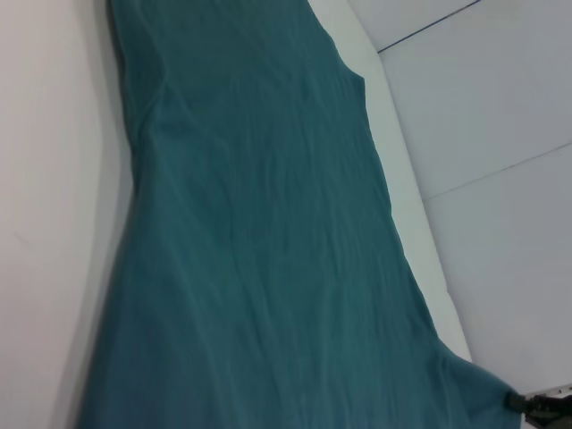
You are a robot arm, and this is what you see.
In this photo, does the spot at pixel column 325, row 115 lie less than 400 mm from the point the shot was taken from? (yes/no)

No

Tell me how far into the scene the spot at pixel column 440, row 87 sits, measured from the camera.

Around 1106 mm

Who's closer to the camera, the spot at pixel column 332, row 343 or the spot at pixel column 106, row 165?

The spot at pixel column 106, row 165

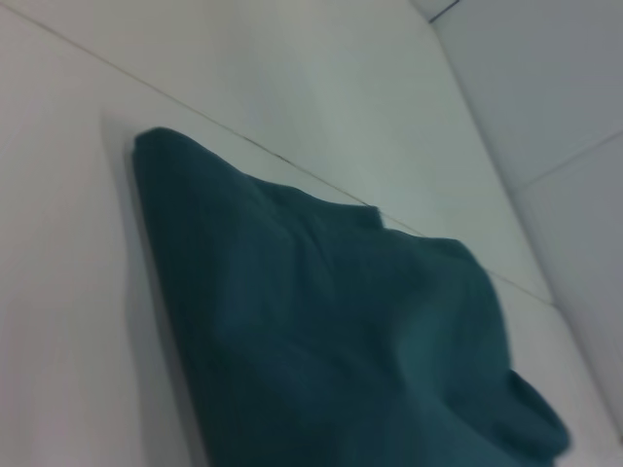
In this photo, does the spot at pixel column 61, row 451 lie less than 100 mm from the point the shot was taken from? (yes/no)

No

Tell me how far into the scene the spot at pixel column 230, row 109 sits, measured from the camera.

Around 402 mm

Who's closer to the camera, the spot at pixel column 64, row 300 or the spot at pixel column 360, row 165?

The spot at pixel column 64, row 300

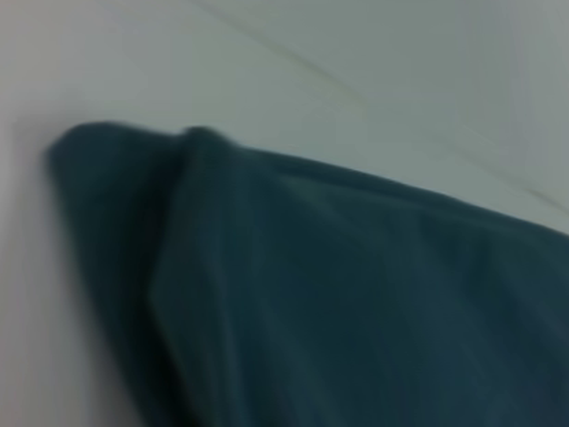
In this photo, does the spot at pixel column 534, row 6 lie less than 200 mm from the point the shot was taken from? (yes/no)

No

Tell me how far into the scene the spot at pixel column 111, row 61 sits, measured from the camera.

Around 264 mm

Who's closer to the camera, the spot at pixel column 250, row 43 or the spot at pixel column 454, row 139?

The spot at pixel column 250, row 43

